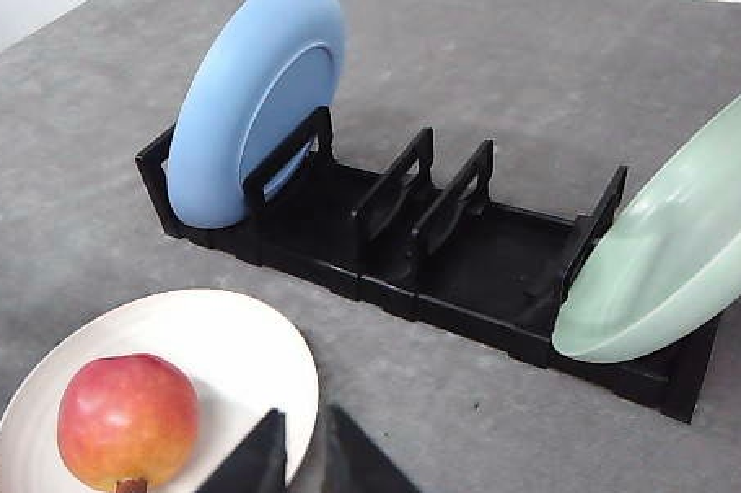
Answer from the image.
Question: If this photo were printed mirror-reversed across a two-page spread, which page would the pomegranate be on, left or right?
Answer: right

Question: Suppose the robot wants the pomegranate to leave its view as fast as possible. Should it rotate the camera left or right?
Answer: right

